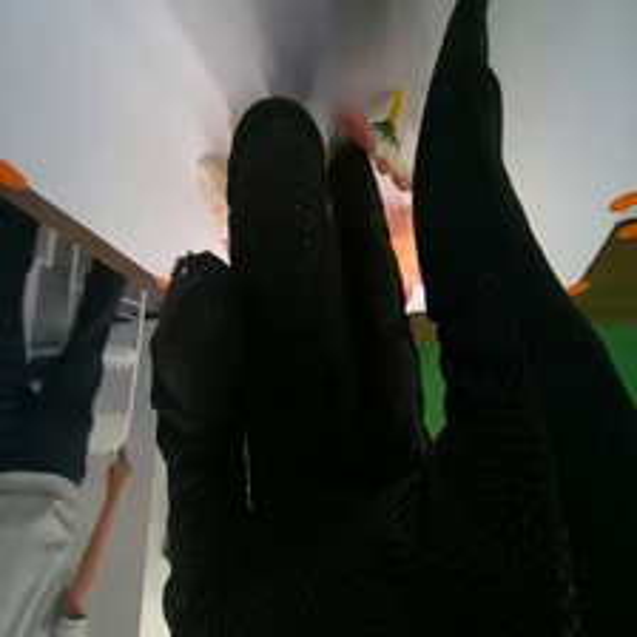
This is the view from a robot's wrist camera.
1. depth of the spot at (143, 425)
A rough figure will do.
2650 mm.
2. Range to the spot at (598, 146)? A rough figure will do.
137 mm.
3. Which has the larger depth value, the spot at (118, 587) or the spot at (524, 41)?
The spot at (118, 587).
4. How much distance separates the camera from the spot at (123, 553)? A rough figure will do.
2518 mm.
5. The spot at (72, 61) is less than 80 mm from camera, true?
No.
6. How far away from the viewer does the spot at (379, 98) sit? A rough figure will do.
125 mm.
